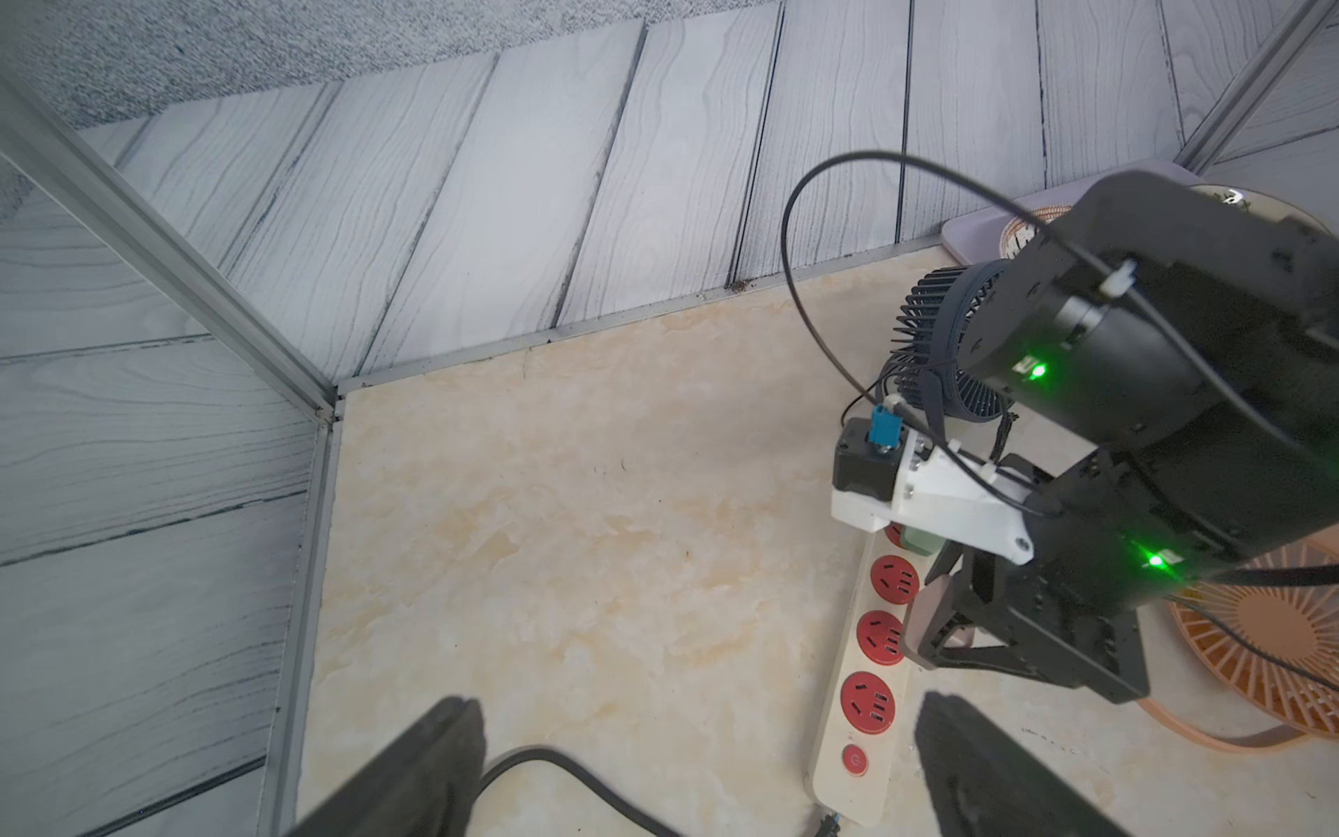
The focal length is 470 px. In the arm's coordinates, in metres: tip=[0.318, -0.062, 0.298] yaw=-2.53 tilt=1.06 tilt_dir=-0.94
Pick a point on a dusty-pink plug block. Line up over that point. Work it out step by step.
Dusty-pink plug block: at (920, 632)
Spot straight below the gripper: (700, 758)
Error right in the image ≈ 0.128 m
Error up in the image ≈ 0.053 m
Image right, in the arm's axes = (cos(yaw), sin(yaw)) = (cos(-2.53), sin(-2.53)) = (-0.819, -0.574)
Image up, in the arm's axes = (-sin(yaw), cos(yaw)) = (0.574, -0.819)
Move = error right · image right + error up · image up = 0.128 · (-0.819, -0.574) + 0.053 · (0.574, -0.819) = (-0.074, -0.117) m
Goal = tip + move = (0.318, -0.062) + (-0.074, -0.117) = (0.244, -0.179) m
Distance to move = √((-0.074)² + (-0.117)²) = 0.138 m
Lined up before moving (within 0.02 m)? 0.138 ≥ 0.02, so no
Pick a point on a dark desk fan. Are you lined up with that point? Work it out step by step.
Dark desk fan: at (935, 347)
Spot straight below the gripper: (700, 758)
Error right in the image ≈ 0.198 m
Error up in the image ≈ 0.262 m
Image right, in the arm's axes = (cos(yaw), sin(yaw)) = (cos(-2.53), sin(-2.53)) = (-0.819, -0.574)
Image up, in the arm's axes = (-sin(yaw), cos(yaw)) = (0.574, -0.819)
Move = error right · image right + error up · image up = 0.198 · (-0.819, -0.574) + 0.262 · (0.574, -0.819) = (-0.012, -0.328) m
Goal = tip + move = (0.318, -0.062) + (-0.012, -0.328) = (0.306, -0.390) m
Distance to move = √((-0.012)² + (-0.328)²) = 0.328 m
Lined up (within 0.02 m)? 0.328 ≥ 0.02, so no
